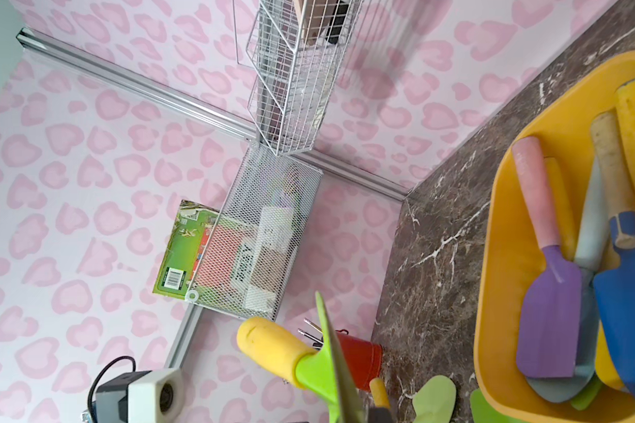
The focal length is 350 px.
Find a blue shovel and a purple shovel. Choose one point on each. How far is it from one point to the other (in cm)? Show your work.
Blue shovel: pixel (632, 287), depth: about 22.8 cm
Purple shovel: pixel (552, 300), depth: about 28.6 cm
Offset in the image plane: about 2.7 cm
Depth offset = 28.6 - 22.8 = 5.8 cm
Distance = sqrt(offset in the image plane^2 + depth offset^2) = sqrt(2.7^2 + 5.8^2) = 6.4 cm
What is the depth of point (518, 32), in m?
0.47
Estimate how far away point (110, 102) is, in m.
0.81
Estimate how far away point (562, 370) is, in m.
0.25
